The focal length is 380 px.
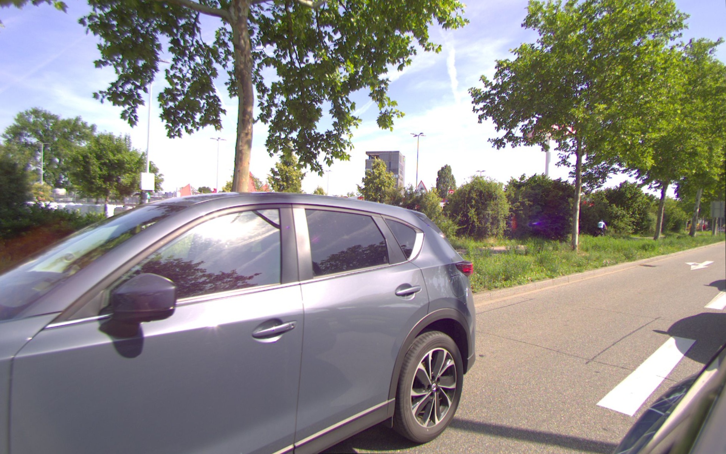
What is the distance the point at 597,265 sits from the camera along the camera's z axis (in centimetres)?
1195

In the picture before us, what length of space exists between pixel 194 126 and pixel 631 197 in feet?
172

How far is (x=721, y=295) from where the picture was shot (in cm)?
801

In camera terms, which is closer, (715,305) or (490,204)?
(715,305)

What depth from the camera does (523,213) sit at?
2617 centimetres

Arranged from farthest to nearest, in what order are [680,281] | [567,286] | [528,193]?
1. [528,193]
2. [680,281]
3. [567,286]

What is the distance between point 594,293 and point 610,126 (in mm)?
13098

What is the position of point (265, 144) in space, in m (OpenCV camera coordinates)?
(-2.43, -1.97, 9.80)

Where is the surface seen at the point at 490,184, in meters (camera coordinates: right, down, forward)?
(8.26, -2.31, 23.36)

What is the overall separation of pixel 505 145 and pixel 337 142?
11023mm

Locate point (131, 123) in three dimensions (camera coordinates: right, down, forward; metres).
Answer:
(-4.54, -1.91, 7.51)

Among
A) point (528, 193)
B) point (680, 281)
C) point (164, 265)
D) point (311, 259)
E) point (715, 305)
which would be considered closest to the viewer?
point (164, 265)

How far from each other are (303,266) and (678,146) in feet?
92.4

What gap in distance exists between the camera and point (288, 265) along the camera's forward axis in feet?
12.0

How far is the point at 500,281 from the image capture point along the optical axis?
329 inches

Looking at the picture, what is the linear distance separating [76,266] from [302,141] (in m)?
6.60

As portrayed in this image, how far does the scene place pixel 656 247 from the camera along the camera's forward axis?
726 inches

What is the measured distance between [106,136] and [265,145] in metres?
26.1

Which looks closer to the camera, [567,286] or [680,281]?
[567,286]

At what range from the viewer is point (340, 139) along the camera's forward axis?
26.3 feet

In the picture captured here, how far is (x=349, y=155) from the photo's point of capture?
8.80 metres

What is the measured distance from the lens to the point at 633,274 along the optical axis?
11605 millimetres
